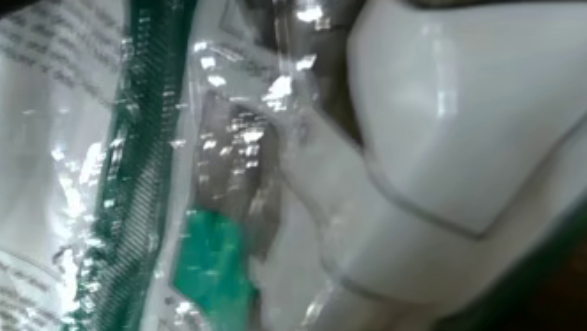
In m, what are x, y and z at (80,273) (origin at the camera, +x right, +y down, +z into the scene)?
(-0.043, 0.022, 0.111)

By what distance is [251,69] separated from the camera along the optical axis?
0.083 m

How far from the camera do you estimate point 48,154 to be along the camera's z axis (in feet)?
0.374

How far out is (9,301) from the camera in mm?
126

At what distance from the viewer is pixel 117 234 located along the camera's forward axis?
0.105 metres

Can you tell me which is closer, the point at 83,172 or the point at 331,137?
the point at 331,137

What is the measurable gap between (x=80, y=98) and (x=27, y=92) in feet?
0.054

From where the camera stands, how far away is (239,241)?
0.280 feet

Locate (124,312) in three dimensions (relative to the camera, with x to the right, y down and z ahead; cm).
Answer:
(-3.2, 2.8, 10.5)

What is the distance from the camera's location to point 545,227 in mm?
65

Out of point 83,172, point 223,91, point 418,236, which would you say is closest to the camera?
point 418,236

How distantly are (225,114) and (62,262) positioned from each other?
2.15 inches

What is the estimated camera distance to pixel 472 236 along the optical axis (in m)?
0.065

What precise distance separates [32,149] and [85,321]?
38 mm

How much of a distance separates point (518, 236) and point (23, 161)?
0.323 feet

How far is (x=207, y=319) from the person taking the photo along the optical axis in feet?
0.288

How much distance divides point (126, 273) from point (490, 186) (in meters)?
0.068

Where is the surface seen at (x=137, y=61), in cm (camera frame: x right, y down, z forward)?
(-2.7, -1.8, 9.7)

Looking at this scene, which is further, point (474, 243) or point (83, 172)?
point (83, 172)

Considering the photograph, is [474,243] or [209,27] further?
[209,27]

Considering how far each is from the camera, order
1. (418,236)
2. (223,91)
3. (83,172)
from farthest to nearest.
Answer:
1. (83,172)
2. (223,91)
3. (418,236)

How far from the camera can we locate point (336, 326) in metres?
0.072
